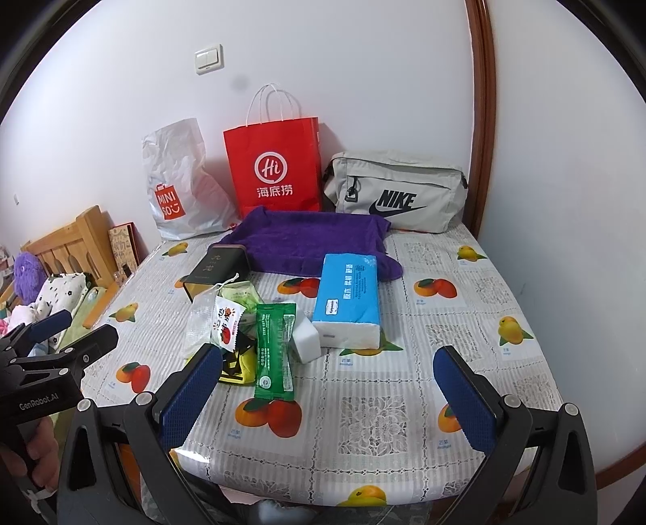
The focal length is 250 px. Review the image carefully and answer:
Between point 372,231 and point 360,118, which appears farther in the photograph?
point 360,118

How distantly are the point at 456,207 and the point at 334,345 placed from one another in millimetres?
498

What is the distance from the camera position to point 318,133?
0.629m

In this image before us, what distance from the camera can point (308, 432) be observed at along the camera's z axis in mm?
245

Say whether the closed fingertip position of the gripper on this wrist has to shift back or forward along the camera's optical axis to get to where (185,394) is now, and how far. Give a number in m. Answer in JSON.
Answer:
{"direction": "back", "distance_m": 0.058}

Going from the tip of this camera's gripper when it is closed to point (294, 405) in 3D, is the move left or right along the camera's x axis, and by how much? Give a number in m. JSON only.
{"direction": "left", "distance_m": 0.043}

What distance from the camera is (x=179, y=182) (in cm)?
50.8

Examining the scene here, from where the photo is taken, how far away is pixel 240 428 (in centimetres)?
24.7

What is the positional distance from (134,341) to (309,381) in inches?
13.28

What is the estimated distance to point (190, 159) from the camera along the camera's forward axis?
49.6 cm

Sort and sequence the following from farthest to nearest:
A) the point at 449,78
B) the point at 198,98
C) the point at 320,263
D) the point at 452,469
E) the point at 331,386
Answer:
1. the point at 198,98
2. the point at 449,78
3. the point at 320,263
4. the point at 331,386
5. the point at 452,469

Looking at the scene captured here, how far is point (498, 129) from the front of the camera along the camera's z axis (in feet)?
1.676

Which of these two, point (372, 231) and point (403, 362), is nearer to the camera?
point (403, 362)

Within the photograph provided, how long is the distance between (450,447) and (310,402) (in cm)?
18.1

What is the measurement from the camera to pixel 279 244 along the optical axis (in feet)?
1.844

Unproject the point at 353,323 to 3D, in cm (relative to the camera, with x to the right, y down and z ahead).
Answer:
(3.1, 6.1, 30.9)

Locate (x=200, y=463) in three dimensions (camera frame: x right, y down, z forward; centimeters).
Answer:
(-15.2, 22.4, 20.2)

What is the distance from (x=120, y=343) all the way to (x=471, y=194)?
1019mm

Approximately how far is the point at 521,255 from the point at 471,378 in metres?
0.642

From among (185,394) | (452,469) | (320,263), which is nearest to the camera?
(185,394)

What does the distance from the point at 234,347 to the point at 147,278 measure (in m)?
0.400

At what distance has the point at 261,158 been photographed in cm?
56.3

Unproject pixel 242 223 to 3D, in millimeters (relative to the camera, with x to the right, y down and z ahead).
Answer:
(-219, -133, 603)

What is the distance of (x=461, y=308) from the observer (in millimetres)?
385

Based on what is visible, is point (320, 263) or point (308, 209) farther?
point (308, 209)

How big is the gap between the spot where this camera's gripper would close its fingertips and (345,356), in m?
0.216

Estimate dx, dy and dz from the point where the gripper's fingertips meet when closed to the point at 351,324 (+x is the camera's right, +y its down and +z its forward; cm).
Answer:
(2.9, 2.6, 18.1)
